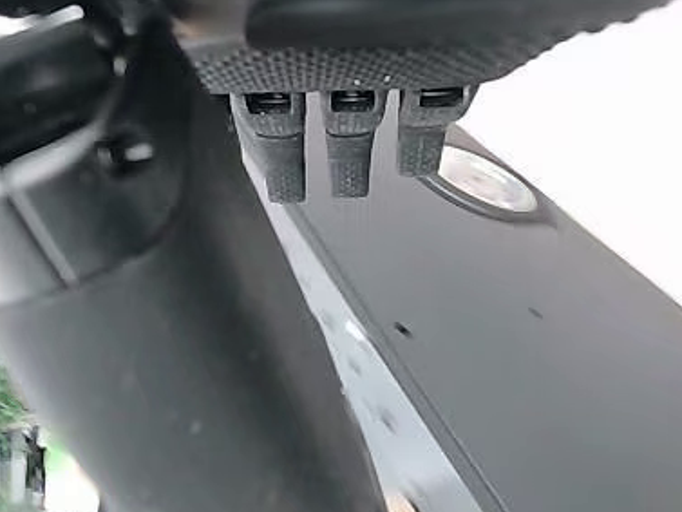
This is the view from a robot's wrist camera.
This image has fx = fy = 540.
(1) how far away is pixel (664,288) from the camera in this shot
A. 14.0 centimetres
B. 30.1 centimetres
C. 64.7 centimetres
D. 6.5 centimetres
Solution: C.
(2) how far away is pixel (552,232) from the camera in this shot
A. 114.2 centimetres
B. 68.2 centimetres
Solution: B.
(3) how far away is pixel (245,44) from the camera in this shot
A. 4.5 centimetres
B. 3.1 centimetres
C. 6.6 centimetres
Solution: C.
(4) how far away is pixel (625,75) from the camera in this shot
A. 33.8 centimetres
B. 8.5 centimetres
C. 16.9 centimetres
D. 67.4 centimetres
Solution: D.
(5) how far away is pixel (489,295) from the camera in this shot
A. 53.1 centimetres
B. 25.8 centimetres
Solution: A.
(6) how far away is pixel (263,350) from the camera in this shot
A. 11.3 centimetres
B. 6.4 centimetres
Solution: B.
